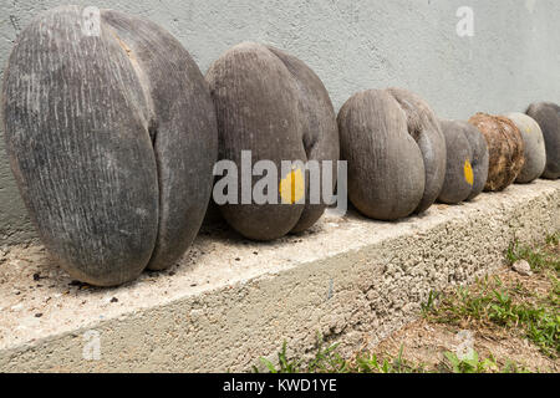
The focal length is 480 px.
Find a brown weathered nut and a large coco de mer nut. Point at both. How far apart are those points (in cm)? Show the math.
Brown weathered nut: at (391, 153), depth ≈ 90.2 cm
Large coco de mer nut: at (271, 129), depth ≈ 73.9 cm
Gap in the image plane ≈ 22.4 cm
Depth gap = 90.2 - 73.9 = 16.3 cm
Total distance = sqrt(gap in the image plane^2 + depth gap^2) = sqrt(22.4^2 + 16.3^2) = 27.7 cm
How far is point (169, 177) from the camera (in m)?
0.637
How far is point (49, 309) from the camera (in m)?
0.577
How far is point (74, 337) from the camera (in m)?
0.547
